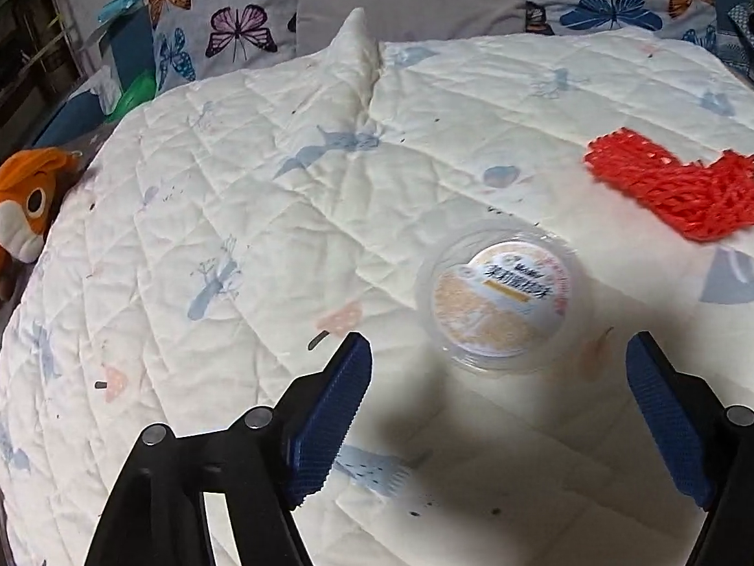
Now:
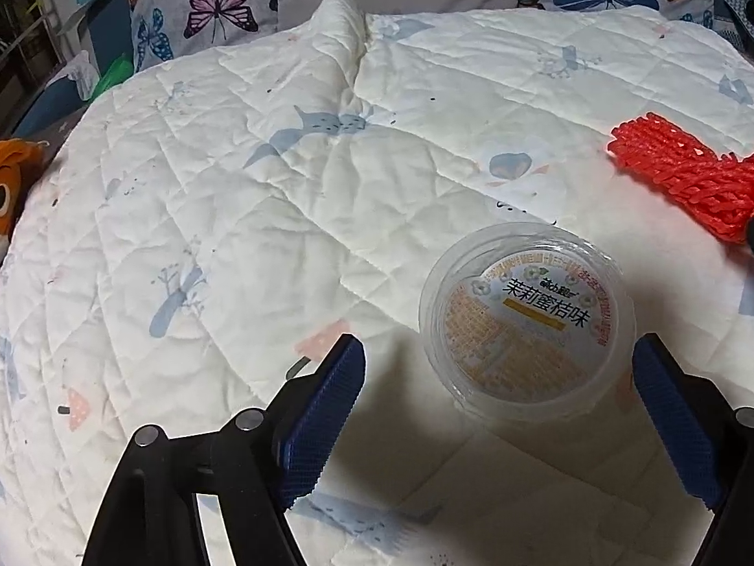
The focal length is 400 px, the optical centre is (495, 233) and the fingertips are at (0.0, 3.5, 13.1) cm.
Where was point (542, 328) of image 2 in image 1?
[512, 301]
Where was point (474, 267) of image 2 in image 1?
[462, 256]
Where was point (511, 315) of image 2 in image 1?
[489, 292]
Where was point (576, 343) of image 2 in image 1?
[538, 313]
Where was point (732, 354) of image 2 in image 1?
[695, 337]
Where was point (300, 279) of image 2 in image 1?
[322, 270]
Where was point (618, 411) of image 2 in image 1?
[583, 378]
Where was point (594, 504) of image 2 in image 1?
[561, 457]
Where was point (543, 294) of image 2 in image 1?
[516, 276]
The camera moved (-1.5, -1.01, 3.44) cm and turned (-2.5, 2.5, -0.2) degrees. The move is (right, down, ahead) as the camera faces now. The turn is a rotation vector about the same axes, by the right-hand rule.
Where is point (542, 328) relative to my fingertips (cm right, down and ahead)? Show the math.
Same point in image 1: (512, 301)
Lens distortion: small
With the camera's turn undone = (512, 301) rotated by (2.5, -2.5, 0.2) degrees = (494, 283)
Parallax in x = 494 − 542 = -48 px
Pixels from centre = 494 − 495 = -1 px
Depth = (focal length × move right − pixels from centre × move ahead) / parallax = (400 × (-1.5) − (-1) × 3.44) / (-48) = (-600 − (-3.44)) / (-48) = -596.56 / (-48) = 12.4 cm
Right of the camera = (x − centre x) × depth / focal length = (542 − 495) × 12.4 / 400 = 1.5 cm
Down from the camera = (y − centre y) × depth / focal length = (328 − 233) × 12.4 / 400 = 2.9 cm
Offset = (right, down, depth) − fingertips = (1.5, 2.9, 12.4) − (0.0, 3.5, 13.1) = (1.5, -0.6, -0.7) cm
Between the fingers? yes
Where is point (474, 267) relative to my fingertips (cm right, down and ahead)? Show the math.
Same point in image 1: (462, 256)
Lens distortion: small
With the camera's turn undone = (462, 256) rotated by (2.5, -2.5, 0.2) degrees = (444, 238)
Parallax in x = 444 − 474 = -30 px
Pixels from centre = 444 − 495 = -51 px
Depth = (focal length × move right − pixels from centre × move ahead) / parallax = (400 × (-1.5) − (-51) × 3.44) / (-30) = (-600 − (-175.44)) / (-30) = -424.56 / (-30) = 14.2 cm
Right of the camera = (x − centre x) × depth / focal length = (474 − 495) × 14.2 / 400 = -0.7 cm
Down from the camera = (y − centre y) × depth / focal length = (267 − 233) × 14.2 / 400 = 1.2 cm
Offset = (right, down, depth) − fingertips = (-0.7, 1.2, 14.2) − (0.0, 3.5, 13.1) = (-0.7, -2.3, 1.1) cm
Between the fingers? no
